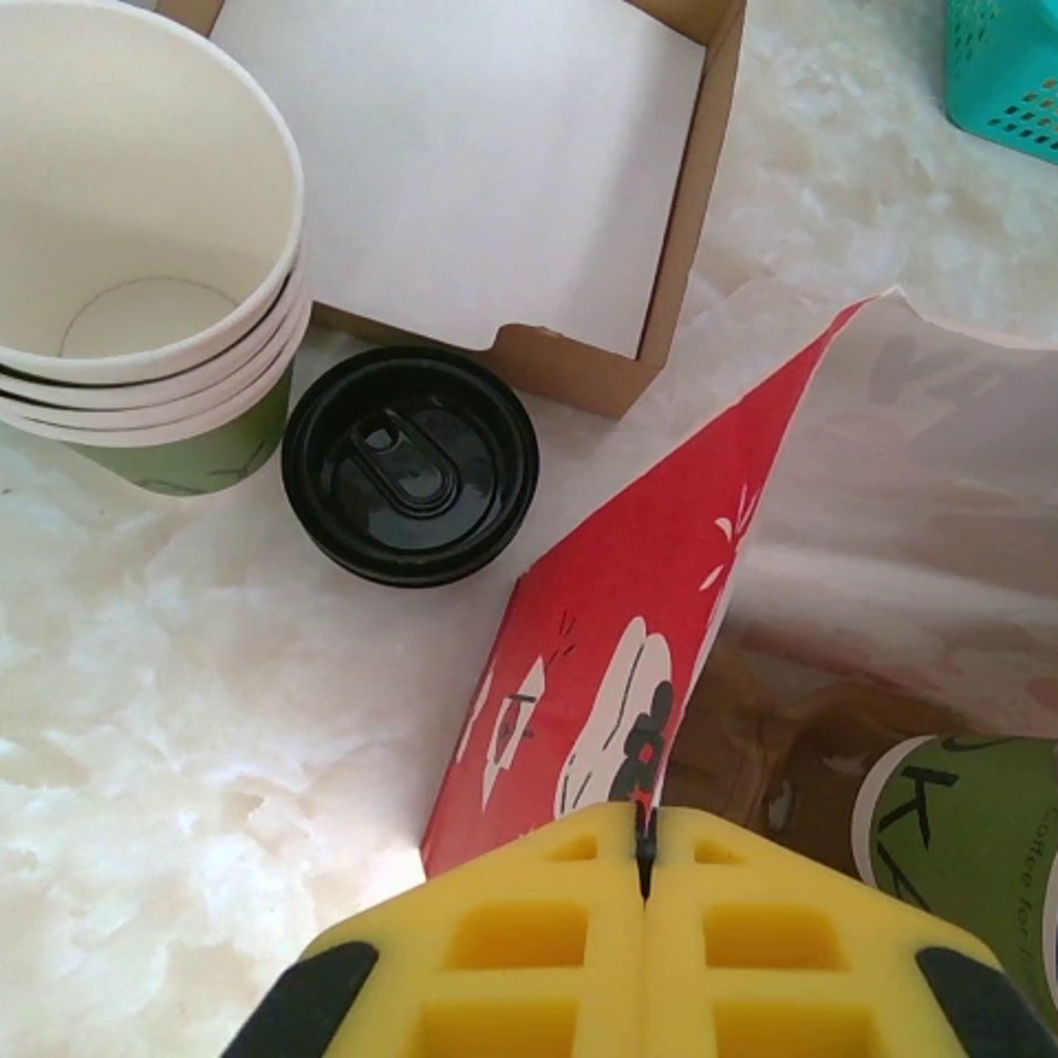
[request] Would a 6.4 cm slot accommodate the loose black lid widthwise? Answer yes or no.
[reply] no
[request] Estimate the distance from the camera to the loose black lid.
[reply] about 32.6 cm
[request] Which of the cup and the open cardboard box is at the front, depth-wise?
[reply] the cup
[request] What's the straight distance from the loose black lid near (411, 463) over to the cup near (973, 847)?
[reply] about 22.8 cm
